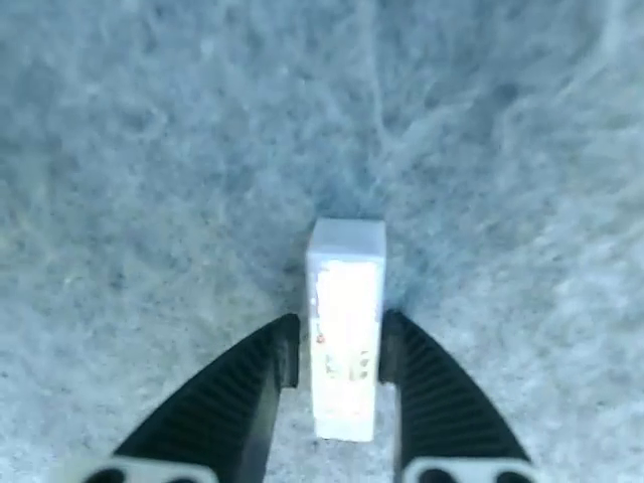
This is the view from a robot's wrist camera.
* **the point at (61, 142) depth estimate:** 0.099 metres
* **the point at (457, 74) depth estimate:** 0.083 metres
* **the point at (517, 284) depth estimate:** 0.106 metres
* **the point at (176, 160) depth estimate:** 0.098 metres
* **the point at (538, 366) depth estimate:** 0.119 metres
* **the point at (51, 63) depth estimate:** 0.090 metres
